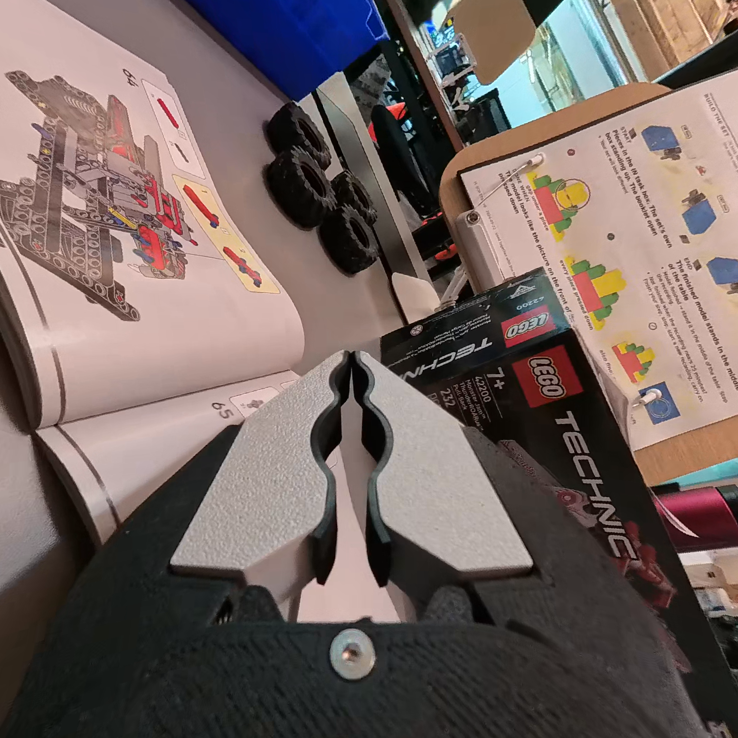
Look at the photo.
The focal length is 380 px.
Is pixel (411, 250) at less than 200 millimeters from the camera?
no
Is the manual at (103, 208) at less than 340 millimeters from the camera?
yes
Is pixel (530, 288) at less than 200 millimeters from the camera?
no
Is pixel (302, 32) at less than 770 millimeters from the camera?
yes
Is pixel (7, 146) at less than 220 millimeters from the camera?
yes
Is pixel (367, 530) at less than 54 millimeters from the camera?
no
